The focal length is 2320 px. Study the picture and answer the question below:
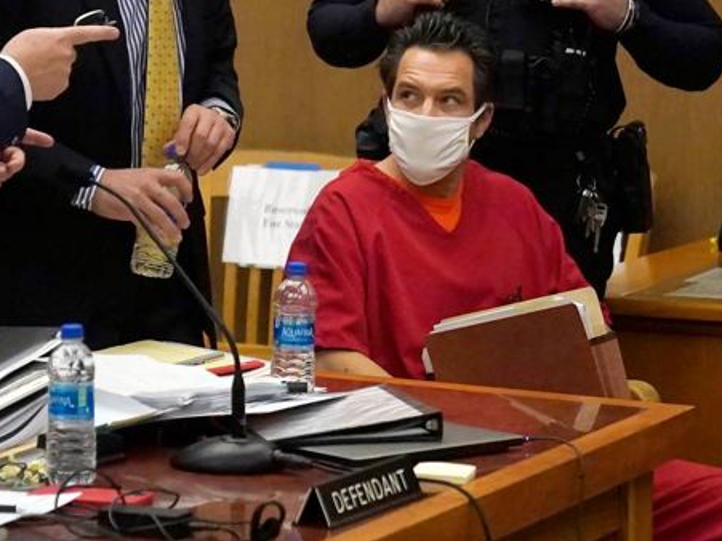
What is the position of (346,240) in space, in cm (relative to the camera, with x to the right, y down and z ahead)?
(-2, -5, 369)

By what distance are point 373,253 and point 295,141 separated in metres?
2.16

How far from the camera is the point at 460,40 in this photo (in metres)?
3.86

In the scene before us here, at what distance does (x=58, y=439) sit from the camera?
8.56ft

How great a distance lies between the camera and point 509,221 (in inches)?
153

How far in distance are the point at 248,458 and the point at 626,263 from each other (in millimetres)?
2363

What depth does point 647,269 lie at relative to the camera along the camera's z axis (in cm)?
479

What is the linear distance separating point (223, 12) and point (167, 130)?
0.27 meters

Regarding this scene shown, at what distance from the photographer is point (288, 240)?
5241 millimetres

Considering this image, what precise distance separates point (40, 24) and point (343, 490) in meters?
1.45

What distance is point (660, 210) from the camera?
216 inches

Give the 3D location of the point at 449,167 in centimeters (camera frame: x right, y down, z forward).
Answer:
(14, -17, 378)

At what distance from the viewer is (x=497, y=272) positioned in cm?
380

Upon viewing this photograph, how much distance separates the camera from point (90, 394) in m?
2.60

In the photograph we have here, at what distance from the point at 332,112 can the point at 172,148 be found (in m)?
2.14

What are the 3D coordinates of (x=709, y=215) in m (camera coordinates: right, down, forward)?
(0.82, -0.13, 5.44)

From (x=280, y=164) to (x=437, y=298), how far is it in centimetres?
185

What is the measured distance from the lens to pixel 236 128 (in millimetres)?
3850
